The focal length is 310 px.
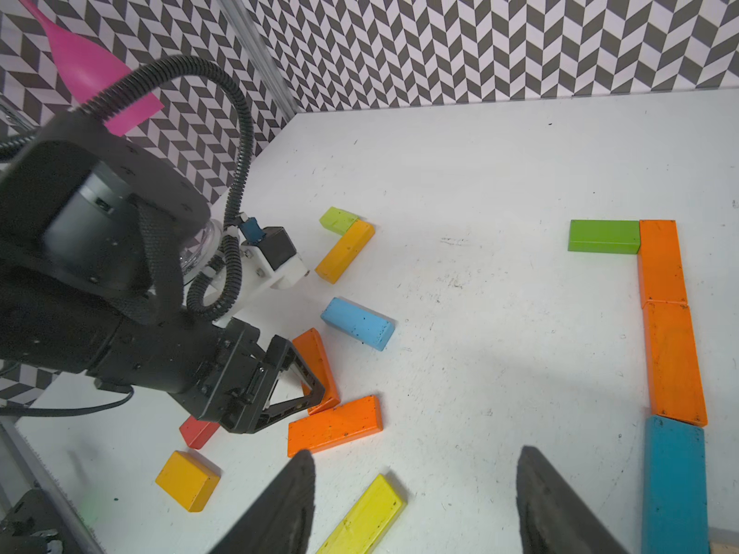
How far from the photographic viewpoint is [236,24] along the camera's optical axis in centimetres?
68.7

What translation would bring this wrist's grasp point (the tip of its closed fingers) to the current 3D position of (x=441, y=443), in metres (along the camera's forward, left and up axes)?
(0.156, -0.047, -0.075)

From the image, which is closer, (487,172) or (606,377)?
(606,377)

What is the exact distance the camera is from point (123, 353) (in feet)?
0.617

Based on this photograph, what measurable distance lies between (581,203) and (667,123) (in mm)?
158

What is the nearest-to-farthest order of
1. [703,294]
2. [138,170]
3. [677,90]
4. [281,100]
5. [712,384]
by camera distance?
[138,170]
[712,384]
[703,294]
[677,90]
[281,100]

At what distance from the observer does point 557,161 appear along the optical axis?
379mm

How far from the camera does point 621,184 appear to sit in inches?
12.79

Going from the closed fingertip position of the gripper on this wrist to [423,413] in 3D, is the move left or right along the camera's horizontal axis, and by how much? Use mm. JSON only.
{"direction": "right", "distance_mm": 36}

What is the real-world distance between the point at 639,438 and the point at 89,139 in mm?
355

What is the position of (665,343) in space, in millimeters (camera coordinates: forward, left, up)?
(214, -224, -47)

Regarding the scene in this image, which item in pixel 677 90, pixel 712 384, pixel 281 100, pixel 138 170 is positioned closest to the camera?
pixel 138 170

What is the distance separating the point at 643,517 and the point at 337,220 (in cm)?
41.4

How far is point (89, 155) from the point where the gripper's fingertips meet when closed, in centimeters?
17.3

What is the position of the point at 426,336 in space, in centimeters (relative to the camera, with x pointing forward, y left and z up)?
(30.9, -6.0, -5.7)

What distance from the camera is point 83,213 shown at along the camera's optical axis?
0.149 metres

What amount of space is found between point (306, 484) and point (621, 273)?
31.6cm

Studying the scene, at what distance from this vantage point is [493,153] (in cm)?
43.1

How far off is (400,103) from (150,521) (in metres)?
0.670

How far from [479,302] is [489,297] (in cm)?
1.1

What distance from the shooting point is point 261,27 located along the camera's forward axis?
664 millimetres

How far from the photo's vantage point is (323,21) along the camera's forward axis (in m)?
0.580

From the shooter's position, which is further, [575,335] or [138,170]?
[575,335]

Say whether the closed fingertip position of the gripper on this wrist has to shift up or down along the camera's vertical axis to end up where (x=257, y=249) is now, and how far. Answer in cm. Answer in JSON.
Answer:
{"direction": "up", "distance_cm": 7.4}

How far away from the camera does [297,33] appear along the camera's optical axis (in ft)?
2.059

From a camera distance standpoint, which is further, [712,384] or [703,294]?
[703,294]

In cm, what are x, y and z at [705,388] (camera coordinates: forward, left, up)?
(20.0, -24.3, -7.5)
